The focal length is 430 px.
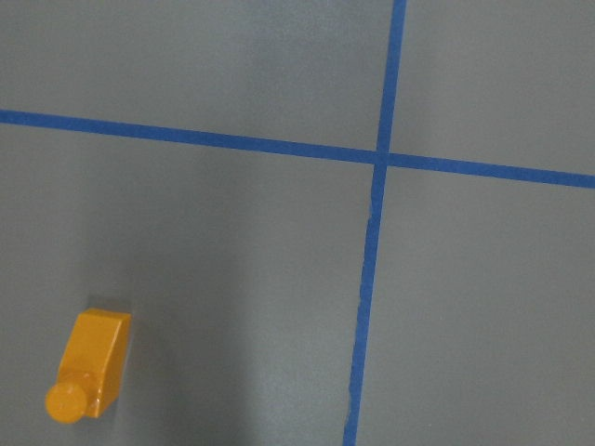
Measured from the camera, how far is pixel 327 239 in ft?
1.063

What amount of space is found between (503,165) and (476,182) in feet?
0.079

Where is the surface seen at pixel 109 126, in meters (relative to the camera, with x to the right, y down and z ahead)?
(-0.140, -0.070, 0.318)

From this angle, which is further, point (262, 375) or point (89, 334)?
point (262, 375)

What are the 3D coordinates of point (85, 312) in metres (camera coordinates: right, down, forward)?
(-0.152, 0.065, 0.305)

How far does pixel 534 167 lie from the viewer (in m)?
0.327

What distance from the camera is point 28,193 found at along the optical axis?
0.318 meters

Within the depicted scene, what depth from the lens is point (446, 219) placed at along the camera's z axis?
1.070 ft

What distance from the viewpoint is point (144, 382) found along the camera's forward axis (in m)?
0.323

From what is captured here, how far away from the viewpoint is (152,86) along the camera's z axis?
31.8cm

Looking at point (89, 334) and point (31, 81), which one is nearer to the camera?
point (89, 334)

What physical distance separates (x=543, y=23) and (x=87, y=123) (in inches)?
13.78

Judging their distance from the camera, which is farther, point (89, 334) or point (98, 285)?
point (98, 285)

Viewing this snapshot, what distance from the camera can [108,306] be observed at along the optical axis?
0.321 metres

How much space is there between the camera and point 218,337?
0.323m

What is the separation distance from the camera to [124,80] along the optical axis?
318 mm

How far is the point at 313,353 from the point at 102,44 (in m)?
0.279

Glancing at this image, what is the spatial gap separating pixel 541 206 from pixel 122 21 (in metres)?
0.344

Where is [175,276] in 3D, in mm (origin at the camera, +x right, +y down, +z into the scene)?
(-92, 41, 322)

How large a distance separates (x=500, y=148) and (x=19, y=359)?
0.395 meters

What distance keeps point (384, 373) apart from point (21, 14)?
0.381 m
